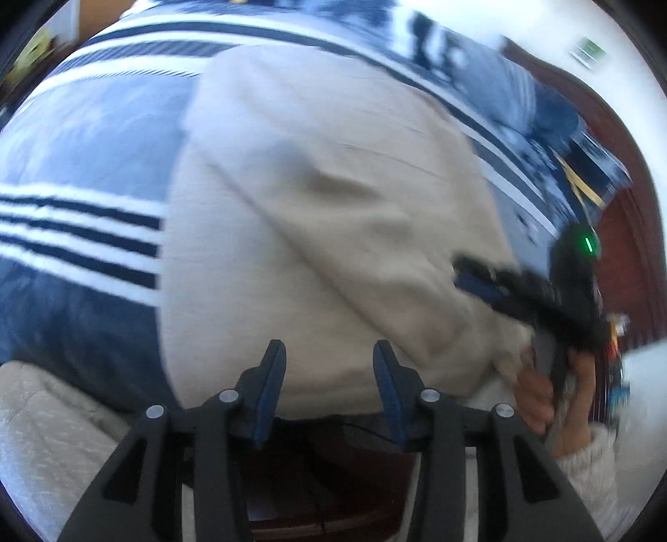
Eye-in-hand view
1. Out of the surface at (127,246) and the surface at (164,188), which one is the farther away?
The surface at (164,188)
2. Say which is more distant from the camera: the surface at (457,326) or the surface at (239,284).
The surface at (457,326)
3. For the surface at (322,205) and the surface at (312,367), which is farther from the camera?
The surface at (322,205)
4. I'm wondering how far the surface at (351,101) is from the surface at (239,284). A rough figure will do.
12 inches
5. Tell me the distance from the viewpoint to the surface at (351,101). A rough figure will do.
12 inches
6. how far away is the surface at (164,188) from the surface at (312,367)
A rough figure will do.
7 inches
7. what is distance between the surface at (457,326) and the surface at (322,205)
A rough figure will do.
7 inches
